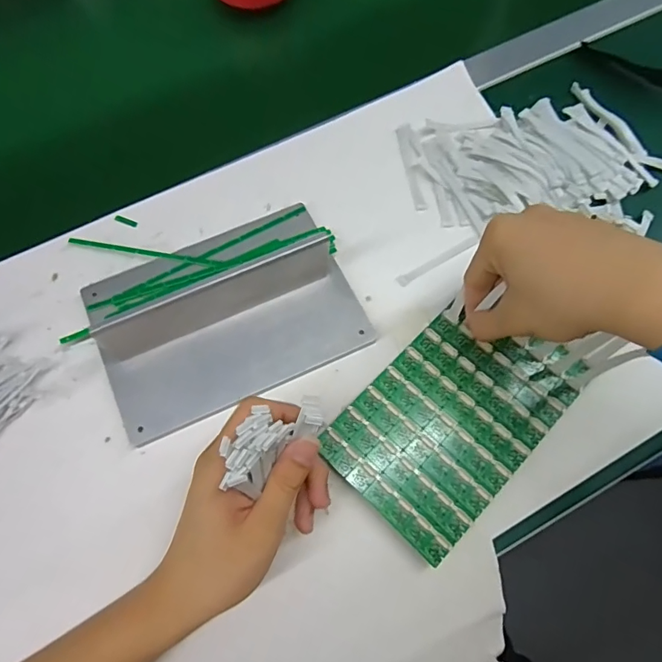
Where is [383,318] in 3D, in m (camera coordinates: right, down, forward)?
(0.041, -0.010, 0.381)

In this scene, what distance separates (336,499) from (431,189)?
282 mm

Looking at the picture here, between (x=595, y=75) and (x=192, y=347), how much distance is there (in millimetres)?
480

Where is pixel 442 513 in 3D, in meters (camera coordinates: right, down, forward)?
(0.074, 0.123, 0.313)

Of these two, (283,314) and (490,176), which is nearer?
(283,314)

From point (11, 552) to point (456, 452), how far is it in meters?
0.320

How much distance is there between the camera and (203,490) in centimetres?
25.8

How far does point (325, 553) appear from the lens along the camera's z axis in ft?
1.022

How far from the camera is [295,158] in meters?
0.423

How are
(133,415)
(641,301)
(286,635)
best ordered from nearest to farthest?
(641,301) < (286,635) < (133,415)

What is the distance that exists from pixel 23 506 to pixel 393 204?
38.1 centimetres

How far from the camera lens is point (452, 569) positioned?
1.027ft

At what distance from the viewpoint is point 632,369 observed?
373 millimetres

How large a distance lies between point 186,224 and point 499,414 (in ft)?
0.974

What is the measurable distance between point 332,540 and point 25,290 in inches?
12.27

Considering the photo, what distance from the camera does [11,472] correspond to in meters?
0.314

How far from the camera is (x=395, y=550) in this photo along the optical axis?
314 mm

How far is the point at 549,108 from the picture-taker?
47.5cm

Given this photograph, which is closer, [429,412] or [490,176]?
[429,412]

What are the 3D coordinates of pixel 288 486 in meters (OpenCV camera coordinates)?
(-0.025, 0.091, 0.266)

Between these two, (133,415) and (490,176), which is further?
(490,176)

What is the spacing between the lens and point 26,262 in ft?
1.214

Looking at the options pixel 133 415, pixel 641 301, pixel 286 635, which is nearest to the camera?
pixel 641 301
